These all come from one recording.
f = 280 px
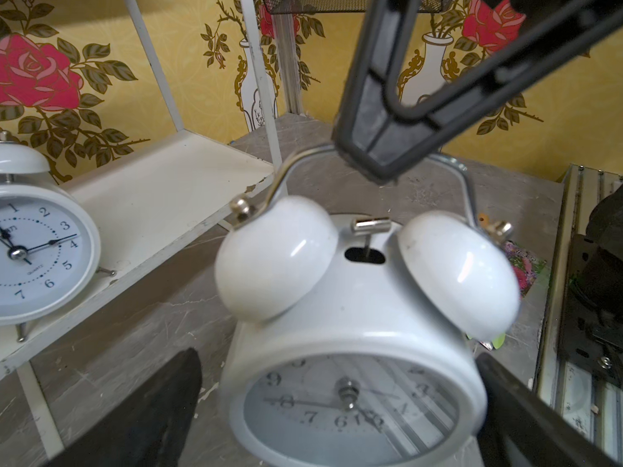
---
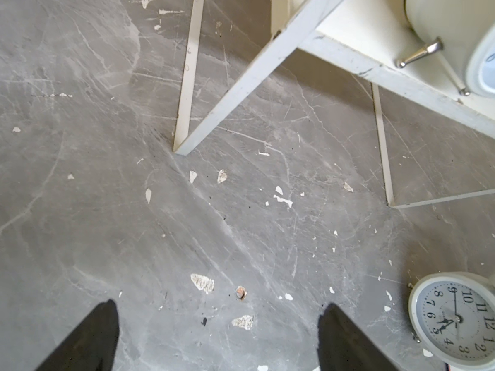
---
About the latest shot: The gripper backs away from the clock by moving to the left.
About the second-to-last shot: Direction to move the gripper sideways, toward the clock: left.
